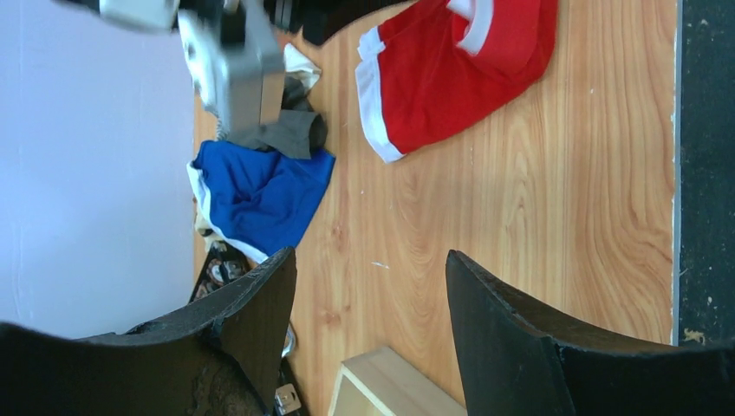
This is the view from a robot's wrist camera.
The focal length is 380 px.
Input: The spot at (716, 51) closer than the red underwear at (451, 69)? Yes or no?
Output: yes
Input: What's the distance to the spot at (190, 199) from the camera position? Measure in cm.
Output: I'd estimate 70.2 centimetres.
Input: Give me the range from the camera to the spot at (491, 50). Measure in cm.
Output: The spot at (491, 50) sits about 19.9 centimetres away.
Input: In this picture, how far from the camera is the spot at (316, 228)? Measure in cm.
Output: Roughly 41.2 centimetres.
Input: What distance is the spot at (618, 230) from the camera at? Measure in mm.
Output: 207 millimetres, roughly.
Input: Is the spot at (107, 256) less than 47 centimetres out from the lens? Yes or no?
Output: no
